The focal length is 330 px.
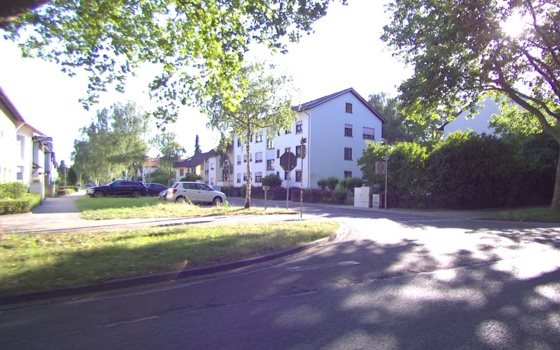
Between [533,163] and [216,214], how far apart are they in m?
24.8

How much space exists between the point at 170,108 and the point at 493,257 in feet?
32.1

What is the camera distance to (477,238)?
30.2 feet

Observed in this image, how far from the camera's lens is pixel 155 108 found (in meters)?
10.8

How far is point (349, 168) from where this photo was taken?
4194 centimetres

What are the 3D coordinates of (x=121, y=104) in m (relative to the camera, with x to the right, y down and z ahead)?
(-23.60, -10.12, 51.04)

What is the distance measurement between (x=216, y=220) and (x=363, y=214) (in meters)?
8.28

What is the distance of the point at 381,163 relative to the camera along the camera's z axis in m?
22.4

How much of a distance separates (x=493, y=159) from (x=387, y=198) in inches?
288

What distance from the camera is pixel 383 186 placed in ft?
91.3

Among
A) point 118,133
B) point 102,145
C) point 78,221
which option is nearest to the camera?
point 78,221

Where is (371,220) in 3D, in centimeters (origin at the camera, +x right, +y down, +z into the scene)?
(370, 178, 1325)

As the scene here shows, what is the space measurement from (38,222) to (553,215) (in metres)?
21.1

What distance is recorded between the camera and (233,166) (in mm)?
55491

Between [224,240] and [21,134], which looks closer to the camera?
[224,240]

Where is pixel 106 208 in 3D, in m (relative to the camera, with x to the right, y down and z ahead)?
(-7.78, 1.44, 15.20)

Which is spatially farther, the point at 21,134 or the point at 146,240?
the point at 21,134

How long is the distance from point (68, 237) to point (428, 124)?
4992 centimetres

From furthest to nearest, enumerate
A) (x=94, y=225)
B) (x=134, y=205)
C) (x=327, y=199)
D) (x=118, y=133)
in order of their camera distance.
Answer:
(x=118, y=133), (x=327, y=199), (x=134, y=205), (x=94, y=225)

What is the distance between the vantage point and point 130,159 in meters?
48.1

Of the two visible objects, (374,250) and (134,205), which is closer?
(374,250)

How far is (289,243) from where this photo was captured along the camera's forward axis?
746cm

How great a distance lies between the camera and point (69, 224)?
1051cm
